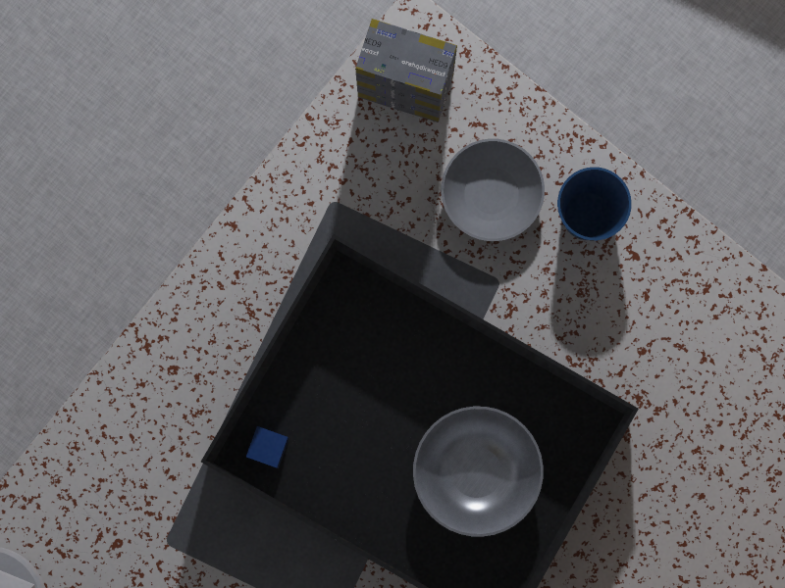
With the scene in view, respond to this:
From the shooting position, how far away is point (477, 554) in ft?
9.658

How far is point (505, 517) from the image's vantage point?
291.6cm

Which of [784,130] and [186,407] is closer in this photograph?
[186,407]

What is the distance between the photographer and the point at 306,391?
9.717 ft

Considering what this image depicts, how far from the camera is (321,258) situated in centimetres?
285.9

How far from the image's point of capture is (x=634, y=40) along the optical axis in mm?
3653

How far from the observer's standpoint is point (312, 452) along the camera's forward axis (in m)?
2.955

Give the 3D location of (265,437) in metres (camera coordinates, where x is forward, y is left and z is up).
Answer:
(2.919, 0.148, -0.167)

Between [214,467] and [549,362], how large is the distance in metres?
0.398

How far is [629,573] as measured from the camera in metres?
2.945

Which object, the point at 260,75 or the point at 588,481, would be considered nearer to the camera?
the point at 588,481

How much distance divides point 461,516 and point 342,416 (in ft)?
0.604

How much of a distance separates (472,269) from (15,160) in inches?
36.84

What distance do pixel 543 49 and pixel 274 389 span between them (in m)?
0.908

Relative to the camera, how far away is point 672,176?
3.634 metres

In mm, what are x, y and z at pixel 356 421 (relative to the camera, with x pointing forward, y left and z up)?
(2958, 42, -151)
